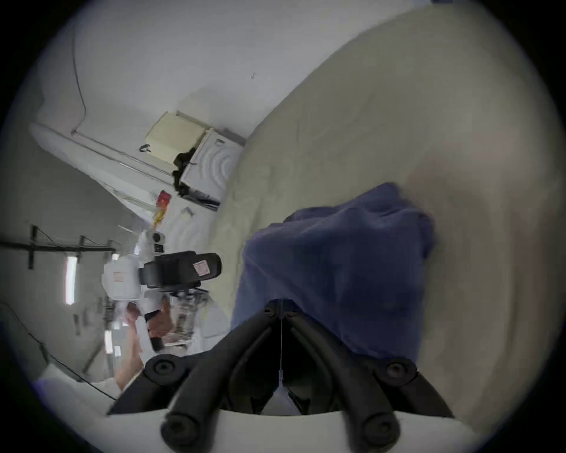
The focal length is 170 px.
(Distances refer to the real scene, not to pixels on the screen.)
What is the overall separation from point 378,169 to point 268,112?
4.225 feet

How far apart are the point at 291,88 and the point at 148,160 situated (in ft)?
4.76

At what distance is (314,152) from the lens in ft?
0.93

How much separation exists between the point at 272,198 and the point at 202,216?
0.88 metres

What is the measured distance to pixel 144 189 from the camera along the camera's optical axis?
48.18 inches

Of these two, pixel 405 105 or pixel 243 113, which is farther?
pixel 243 113

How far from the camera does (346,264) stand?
10.8 cm

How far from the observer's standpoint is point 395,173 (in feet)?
0.44

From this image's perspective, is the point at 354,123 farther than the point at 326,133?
No

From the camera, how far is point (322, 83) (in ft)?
1.31

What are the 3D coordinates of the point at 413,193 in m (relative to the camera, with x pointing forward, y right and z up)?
(0.113, 0.112, 0.029)

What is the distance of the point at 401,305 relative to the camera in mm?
80

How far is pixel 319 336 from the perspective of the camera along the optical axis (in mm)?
63

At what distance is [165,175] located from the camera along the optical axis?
4.358 ft

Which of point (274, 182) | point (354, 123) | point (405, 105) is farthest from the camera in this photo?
point (274, 182)

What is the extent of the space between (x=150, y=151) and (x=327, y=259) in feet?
5.83

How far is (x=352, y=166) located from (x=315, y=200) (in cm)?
7.1

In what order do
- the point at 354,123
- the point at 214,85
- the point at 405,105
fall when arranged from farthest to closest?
the point at 214,85 → the point at 354,123 → the point at 405,105

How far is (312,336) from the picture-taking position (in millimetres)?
64

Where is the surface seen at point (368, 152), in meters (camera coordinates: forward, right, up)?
(0.171, 0.102, 0.088)

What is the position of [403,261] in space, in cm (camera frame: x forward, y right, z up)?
(8.8, 7.7, -2.2)

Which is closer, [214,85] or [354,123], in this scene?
[354,123]

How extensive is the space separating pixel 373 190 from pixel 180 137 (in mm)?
1524
